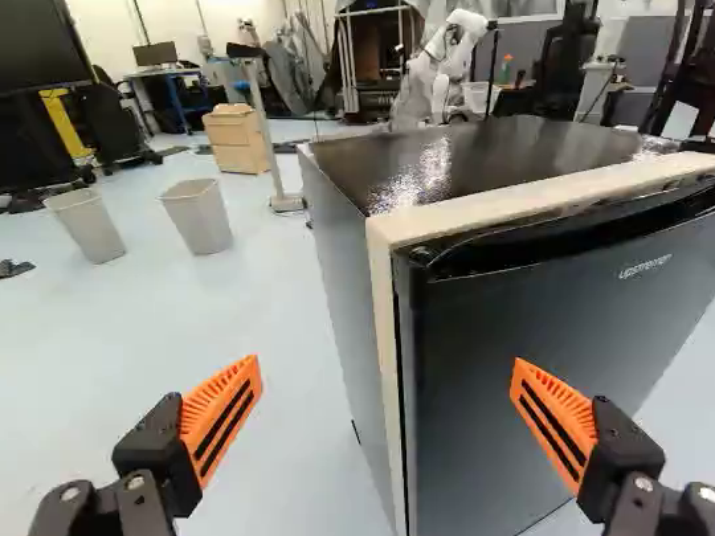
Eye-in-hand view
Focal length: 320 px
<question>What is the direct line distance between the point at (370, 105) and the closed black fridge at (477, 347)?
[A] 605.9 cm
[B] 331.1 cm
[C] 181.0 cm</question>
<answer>A</answer>
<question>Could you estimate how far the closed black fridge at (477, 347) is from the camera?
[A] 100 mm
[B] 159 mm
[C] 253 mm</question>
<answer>C</answer>
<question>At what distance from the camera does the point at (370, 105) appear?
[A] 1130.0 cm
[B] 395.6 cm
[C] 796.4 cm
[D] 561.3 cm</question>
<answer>D</answer>
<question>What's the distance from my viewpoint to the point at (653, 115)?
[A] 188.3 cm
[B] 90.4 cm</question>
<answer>A</answer>
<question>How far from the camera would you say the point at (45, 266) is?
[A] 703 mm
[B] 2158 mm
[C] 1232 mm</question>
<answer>B</answer>
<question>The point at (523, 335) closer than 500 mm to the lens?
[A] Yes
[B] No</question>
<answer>A</answer>
